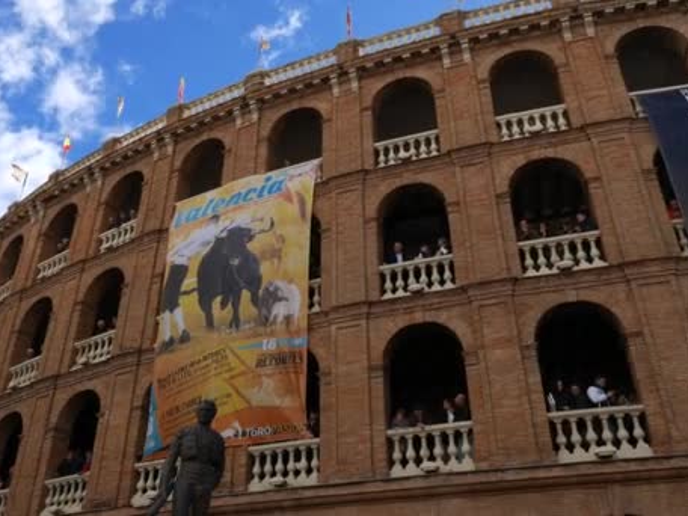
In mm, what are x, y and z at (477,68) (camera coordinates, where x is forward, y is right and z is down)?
(18427, 3679, -5225)

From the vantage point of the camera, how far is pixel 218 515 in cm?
1418

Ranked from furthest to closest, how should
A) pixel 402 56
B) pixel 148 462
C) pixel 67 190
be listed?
pixel 67 190 → pixel 402 56 → pixel 148 462

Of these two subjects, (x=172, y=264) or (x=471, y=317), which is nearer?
(x=471, y=317)

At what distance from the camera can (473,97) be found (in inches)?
701

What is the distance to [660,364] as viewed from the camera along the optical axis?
42.2 ft

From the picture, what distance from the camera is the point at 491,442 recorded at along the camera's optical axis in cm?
1307

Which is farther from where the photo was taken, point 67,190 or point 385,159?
point 67,190

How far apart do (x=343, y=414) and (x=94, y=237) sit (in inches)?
464

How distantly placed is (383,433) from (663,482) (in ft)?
17.1

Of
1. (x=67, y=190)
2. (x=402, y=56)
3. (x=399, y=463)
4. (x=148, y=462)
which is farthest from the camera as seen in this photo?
(x=67, y=190)

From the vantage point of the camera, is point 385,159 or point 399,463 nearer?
point 399,463

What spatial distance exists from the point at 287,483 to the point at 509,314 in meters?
5.88

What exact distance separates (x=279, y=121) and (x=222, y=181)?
255 cm

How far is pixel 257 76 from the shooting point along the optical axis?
21135 mm

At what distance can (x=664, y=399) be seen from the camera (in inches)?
492

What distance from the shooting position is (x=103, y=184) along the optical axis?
2311 cm

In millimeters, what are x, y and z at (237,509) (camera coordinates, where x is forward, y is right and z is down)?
(14064, -2253, 5314)

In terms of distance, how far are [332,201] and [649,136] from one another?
7801mm

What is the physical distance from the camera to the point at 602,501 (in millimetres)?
11838

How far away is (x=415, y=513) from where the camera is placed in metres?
12.8

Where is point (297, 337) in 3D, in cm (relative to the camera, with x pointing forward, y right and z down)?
(1539, -107, 183)

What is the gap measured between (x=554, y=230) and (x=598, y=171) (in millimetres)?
1908
